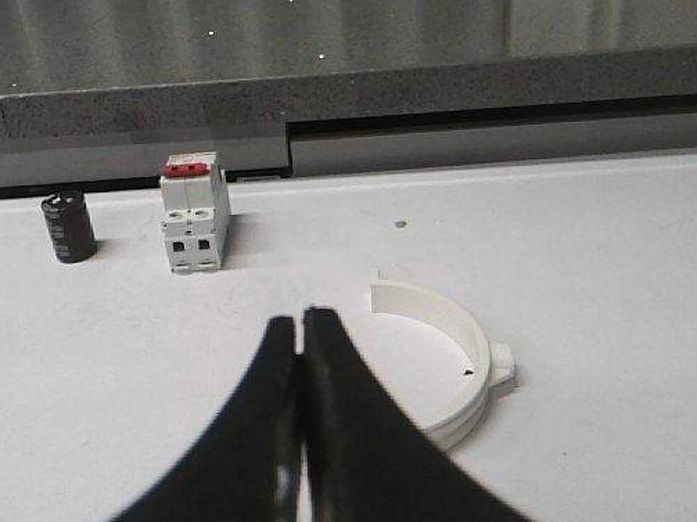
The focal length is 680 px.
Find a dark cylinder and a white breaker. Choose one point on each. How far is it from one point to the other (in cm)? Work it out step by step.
Dark cylinder: pixel (71, 233), depth ≈ 49.4 cm
White breaker: pixel (194, 182), depth ≈ 46.3 cm
Difference in the image plane ≈ 10.0 cm
Depth difference = 49.4 - 46.3 = 3.1 cm
Distance = √(difference in the image plane² + depth difference²) = √(10.0² + 3.1²) = 10.5 cm
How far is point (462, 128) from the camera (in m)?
0.582
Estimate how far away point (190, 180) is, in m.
0.462
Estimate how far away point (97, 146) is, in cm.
58.3
